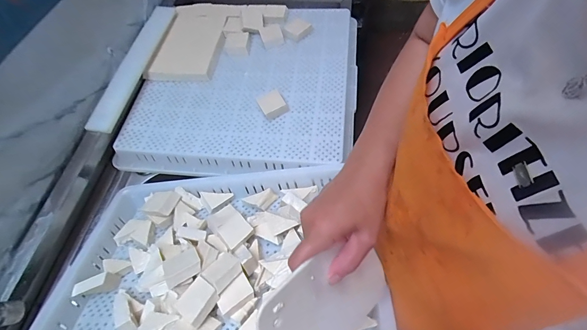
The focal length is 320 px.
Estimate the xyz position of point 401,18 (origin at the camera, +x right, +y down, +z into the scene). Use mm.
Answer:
(564, -759, 1651)

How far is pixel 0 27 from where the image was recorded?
0.443 metres

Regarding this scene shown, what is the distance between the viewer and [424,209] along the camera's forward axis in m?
0.247

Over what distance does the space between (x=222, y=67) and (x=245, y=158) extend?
0.813 feet

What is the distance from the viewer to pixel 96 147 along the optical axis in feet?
1.983

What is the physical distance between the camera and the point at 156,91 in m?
0.692

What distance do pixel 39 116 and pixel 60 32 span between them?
14.1 centimetres

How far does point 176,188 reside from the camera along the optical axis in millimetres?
604

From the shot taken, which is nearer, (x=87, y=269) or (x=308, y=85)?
(x=87, y=269)

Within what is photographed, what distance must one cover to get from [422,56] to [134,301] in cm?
51.8

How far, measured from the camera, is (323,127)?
2.008ft

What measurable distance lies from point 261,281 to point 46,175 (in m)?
0.394

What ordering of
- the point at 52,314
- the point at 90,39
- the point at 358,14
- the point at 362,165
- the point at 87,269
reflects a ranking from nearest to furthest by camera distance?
the point at 362,165 < the point at 52,314 < the point at 87,269 < the point at 90,39 < the point at 358,14

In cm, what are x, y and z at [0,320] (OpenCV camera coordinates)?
(-27.8, 14.7, 32.0)

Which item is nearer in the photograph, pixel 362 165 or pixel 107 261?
pixel 362 165

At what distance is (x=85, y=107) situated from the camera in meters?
0.603

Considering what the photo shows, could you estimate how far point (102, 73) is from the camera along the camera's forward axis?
2.081ft

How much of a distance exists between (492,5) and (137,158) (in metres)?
0.602

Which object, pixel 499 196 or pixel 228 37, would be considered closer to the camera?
pixel 499 196

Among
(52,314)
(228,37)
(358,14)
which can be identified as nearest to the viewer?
(52,314)

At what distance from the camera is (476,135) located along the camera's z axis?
212 millimetres

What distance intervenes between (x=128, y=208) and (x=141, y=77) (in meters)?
0.277

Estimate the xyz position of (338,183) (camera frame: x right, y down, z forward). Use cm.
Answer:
(4.6, 1.8, 32.9)
